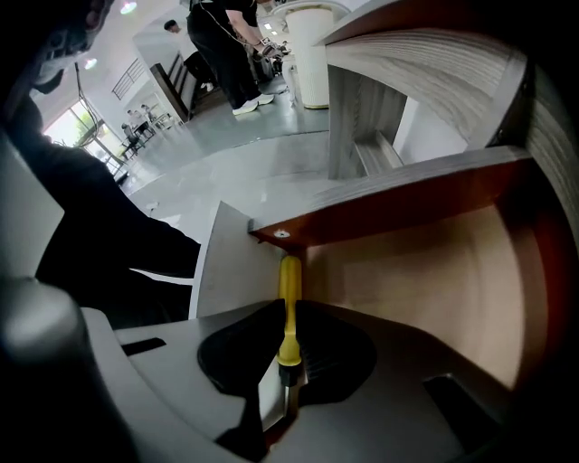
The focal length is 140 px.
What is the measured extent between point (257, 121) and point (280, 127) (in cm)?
30.3

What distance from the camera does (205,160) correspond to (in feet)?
2.822

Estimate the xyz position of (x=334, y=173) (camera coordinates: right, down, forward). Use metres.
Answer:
(0.298, -0.398, 0.838)

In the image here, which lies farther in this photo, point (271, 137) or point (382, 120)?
point (271, 137)

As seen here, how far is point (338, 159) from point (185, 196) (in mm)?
1379

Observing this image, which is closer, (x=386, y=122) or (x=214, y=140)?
(x=386, y=122)

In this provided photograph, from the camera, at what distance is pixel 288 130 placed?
73.8cm

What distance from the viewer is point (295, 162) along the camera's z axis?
0.882 m

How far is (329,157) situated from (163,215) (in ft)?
5.358

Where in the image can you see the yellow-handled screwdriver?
(288, 277)

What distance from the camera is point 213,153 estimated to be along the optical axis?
32.74 inches

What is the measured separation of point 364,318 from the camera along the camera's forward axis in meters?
0.067

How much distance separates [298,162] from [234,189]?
547 millimetres

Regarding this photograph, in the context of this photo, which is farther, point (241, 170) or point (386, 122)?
point (241, 170)

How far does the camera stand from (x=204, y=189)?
3.637 ft

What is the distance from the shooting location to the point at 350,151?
0.666m

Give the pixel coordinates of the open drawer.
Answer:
[425, 280]

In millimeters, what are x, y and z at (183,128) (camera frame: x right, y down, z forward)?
(-1618, -1593, 1460)

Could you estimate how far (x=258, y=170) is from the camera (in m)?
0.961
